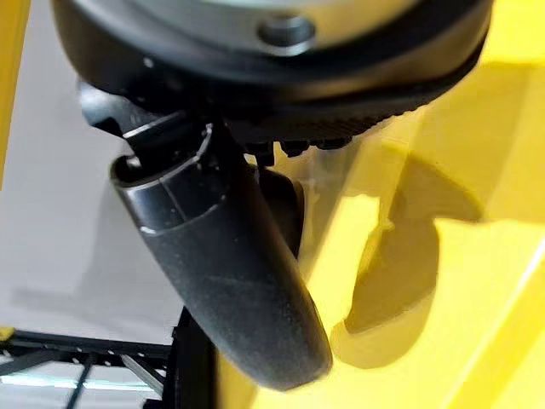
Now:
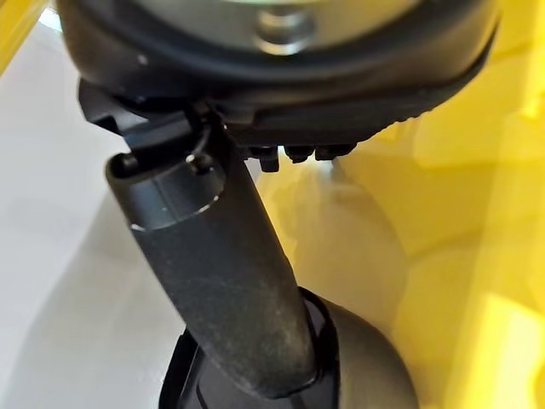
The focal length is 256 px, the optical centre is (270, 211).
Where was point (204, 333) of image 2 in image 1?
on the gripper
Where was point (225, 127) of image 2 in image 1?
on the gripper
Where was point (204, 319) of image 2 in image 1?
on the gripper
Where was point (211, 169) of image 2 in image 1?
on the gripper
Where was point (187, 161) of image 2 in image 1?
moved
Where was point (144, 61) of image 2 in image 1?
on the gripper
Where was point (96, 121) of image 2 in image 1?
on the gripper
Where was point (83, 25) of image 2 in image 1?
on the gripper
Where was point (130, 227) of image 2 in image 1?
on the gripper
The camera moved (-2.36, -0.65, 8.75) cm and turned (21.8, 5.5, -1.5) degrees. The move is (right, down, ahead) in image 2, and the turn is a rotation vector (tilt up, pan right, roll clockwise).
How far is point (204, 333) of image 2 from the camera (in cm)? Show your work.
Match in image 1: it moves with the camera, so can't triangulate
Estimated depth ≈ 6.9 cm
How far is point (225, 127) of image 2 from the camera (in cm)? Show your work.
Match in image 1: it moves with the camera, so can't triangulate
Estimated depth ≈ 6.3 cm
